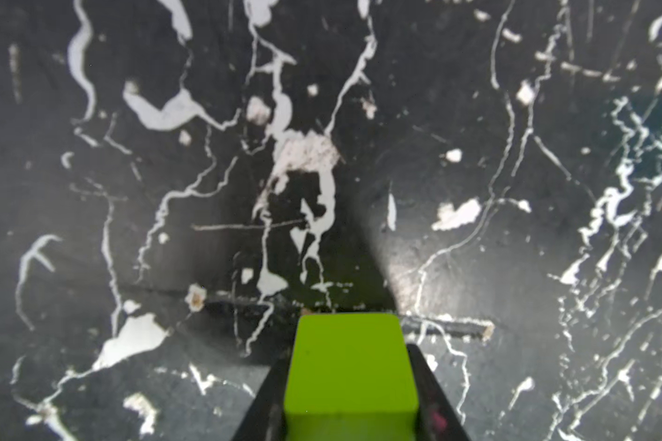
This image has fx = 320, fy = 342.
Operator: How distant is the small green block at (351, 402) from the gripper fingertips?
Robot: 2.7 centimetres
